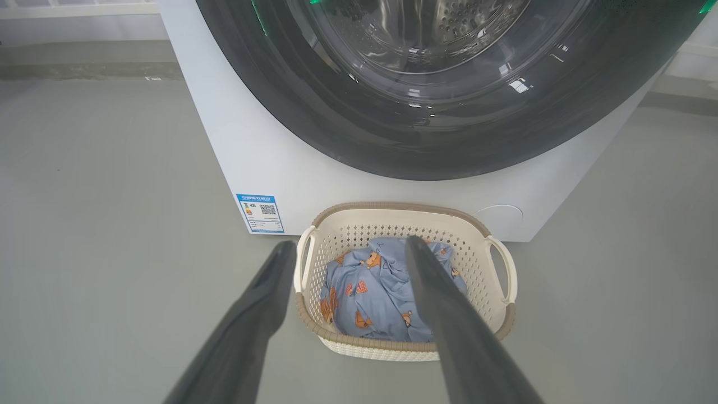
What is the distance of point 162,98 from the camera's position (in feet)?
3.056

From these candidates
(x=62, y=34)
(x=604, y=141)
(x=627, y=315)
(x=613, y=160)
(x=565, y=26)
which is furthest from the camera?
(x=62, y=34)

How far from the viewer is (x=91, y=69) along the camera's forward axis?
3.113 ft

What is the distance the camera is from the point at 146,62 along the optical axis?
0.973m

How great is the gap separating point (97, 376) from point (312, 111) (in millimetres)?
487

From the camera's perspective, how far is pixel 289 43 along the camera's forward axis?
10.85 inches

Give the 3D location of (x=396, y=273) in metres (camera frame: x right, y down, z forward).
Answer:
(0.059, 0.117, 0.422)

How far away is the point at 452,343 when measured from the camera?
0.070 meters

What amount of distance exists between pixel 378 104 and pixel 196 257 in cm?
44.3

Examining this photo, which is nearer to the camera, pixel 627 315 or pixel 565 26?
pixel 565 26

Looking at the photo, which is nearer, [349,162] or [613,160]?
[349,162]

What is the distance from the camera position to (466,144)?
33.6cm

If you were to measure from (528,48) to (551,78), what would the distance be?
4.2cm

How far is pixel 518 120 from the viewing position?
1.032 feet

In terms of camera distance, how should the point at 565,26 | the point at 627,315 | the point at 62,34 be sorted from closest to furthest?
the point at 565,26
the point at 627,315
the point at 62,34

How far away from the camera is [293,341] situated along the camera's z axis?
0.429 meters

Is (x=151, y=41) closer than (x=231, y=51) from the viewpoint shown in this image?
No

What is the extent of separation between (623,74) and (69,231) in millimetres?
927

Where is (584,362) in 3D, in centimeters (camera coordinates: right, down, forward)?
(34.9, 25.5, 41.5)

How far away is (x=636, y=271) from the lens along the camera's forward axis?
521mm

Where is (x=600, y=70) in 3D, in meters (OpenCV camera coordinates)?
(0.240, -0.124, 0.266)

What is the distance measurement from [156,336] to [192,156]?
452 mm

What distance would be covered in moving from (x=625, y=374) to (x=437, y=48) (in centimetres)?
55.1
